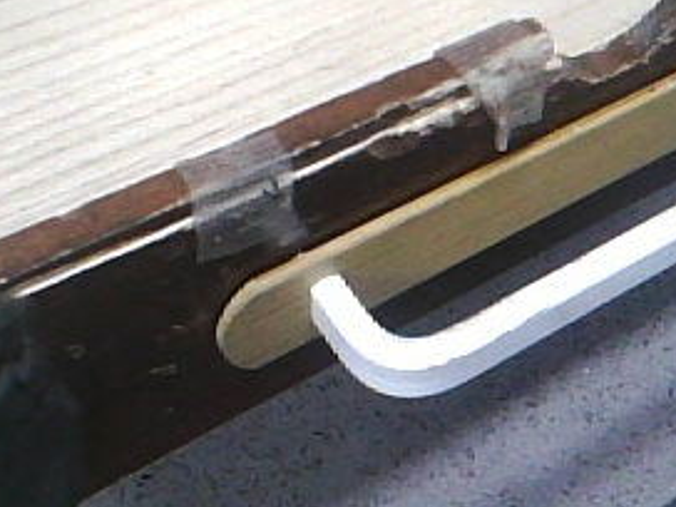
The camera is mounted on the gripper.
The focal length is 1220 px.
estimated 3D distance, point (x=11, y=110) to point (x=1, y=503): 252 millimetres
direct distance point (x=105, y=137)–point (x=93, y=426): 99 millimetres
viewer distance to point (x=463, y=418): 402 millimetres
